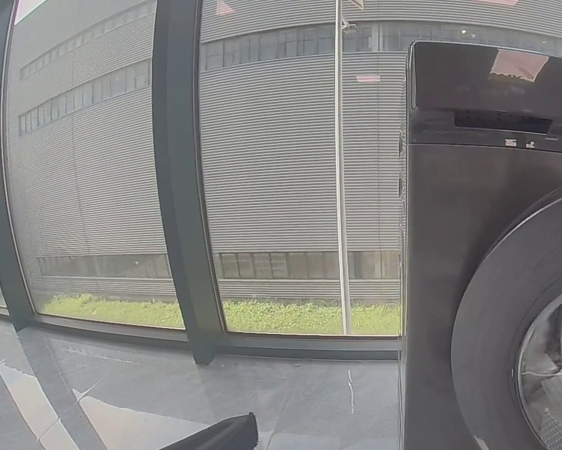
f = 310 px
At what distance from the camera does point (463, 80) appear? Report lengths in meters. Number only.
0.270

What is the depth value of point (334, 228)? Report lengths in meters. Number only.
0.994

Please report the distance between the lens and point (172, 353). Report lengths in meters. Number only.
1.219

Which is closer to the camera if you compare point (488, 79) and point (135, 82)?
point (488, 79)

